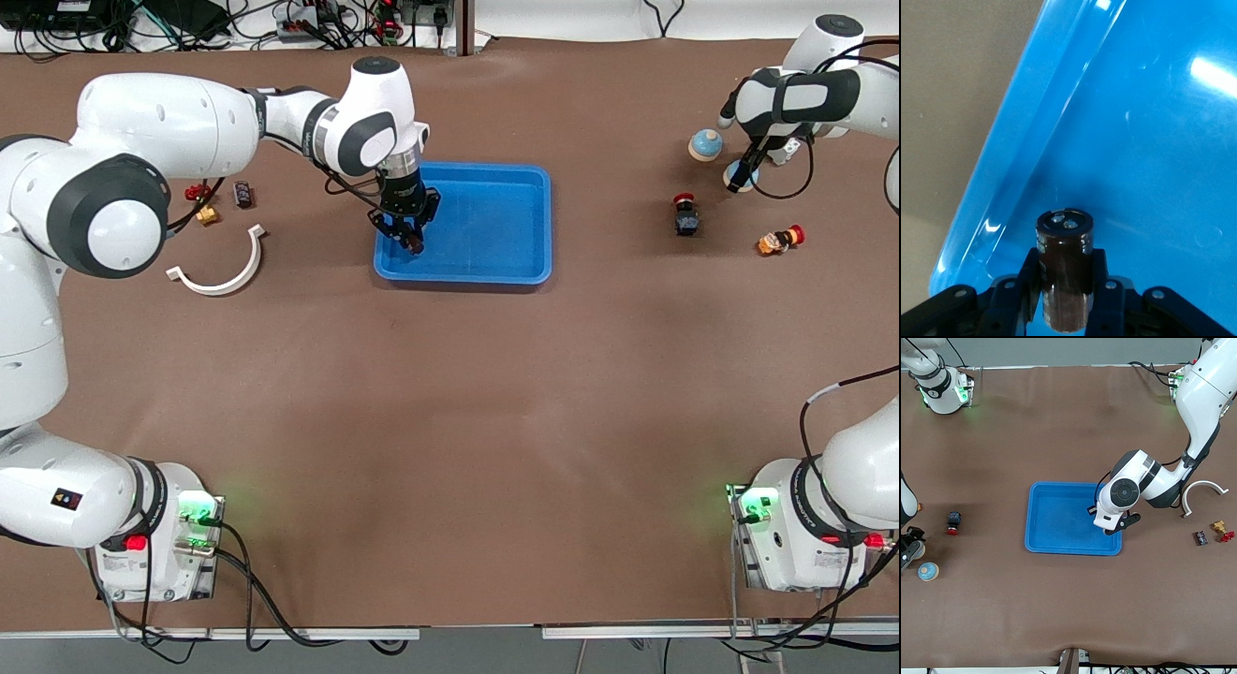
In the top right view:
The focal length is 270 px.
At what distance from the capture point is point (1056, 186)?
0.157 m

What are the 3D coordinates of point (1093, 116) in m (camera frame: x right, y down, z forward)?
(0.013, -0.026, 0.139)

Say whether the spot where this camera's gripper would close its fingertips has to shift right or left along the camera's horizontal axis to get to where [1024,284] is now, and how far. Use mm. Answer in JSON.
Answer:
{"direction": "left", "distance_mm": 19}

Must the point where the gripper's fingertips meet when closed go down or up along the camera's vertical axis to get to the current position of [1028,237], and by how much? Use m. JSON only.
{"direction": "up", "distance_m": 0.020}

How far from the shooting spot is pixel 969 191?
13.2cm

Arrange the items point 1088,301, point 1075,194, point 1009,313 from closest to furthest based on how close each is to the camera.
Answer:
point 1009,313 → point 1088,301 → point 1075,194

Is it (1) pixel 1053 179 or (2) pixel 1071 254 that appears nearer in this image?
(2) pixel 1071 254

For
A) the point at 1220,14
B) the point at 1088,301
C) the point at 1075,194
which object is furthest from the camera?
the point at 1075,194

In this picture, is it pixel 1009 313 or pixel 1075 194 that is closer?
pixel 1009 313

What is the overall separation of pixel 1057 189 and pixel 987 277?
3.20 inches

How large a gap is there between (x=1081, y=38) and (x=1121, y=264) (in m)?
0.136

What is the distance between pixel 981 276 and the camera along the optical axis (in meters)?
0.179

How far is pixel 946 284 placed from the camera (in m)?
0.157

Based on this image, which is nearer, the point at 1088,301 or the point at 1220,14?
the point at 1220,14

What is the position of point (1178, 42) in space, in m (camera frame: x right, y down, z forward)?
(0.050, -0.057, 0.121)

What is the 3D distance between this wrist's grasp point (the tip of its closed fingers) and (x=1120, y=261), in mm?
37

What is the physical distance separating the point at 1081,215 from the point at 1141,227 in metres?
0.046

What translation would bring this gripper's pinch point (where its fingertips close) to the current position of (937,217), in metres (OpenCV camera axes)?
(-0.085, -0.031, 0.018)

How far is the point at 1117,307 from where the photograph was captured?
0.098 metres

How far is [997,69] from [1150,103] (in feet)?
0.258

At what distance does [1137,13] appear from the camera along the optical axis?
0.119 meters

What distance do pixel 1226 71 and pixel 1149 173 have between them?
6.2 cm

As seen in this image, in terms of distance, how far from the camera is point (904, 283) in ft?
0.695

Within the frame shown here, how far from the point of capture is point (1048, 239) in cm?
12.4

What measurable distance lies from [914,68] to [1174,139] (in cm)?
14.0

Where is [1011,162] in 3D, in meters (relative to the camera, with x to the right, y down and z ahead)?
(-0.025, -0.002, 0.123)

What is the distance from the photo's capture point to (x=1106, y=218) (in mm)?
163
